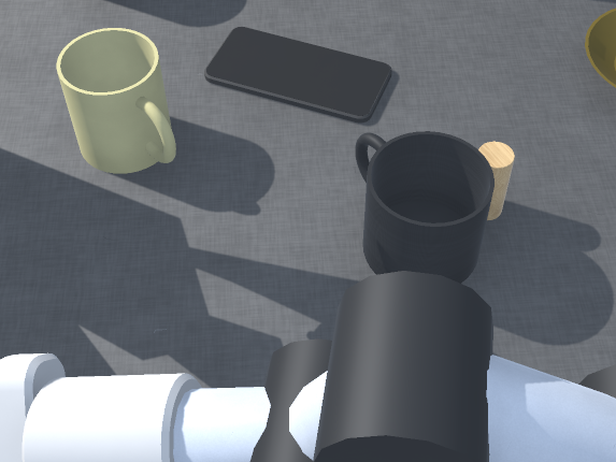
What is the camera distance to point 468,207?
0.724 meters

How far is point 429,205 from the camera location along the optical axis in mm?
748

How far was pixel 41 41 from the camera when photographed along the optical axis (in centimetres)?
88.4

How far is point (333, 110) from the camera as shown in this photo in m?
0.812

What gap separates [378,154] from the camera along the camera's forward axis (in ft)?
2.226

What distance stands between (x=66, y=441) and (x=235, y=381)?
202mm

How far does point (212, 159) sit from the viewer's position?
78.7cm

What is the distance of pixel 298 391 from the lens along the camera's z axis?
45.3 cm

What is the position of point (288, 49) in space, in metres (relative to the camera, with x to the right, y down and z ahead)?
(-0.018, -0.169, 0.861)

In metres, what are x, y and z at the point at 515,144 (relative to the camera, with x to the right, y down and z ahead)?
(0.180, -0.075, 0.795)

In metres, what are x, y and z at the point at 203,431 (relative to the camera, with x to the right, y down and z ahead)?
(-0.052, 0.099, 0.460)

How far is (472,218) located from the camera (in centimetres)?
64.1

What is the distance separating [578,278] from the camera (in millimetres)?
707

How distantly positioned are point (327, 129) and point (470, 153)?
165 mm

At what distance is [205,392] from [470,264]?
284 millimetres
